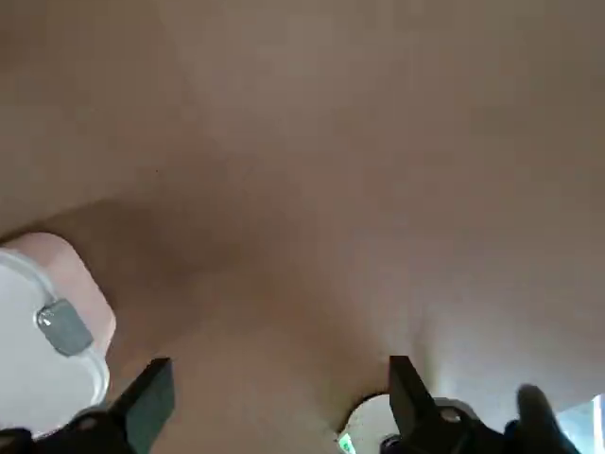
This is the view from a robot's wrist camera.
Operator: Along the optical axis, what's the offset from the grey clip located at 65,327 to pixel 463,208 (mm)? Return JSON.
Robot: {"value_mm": 142}
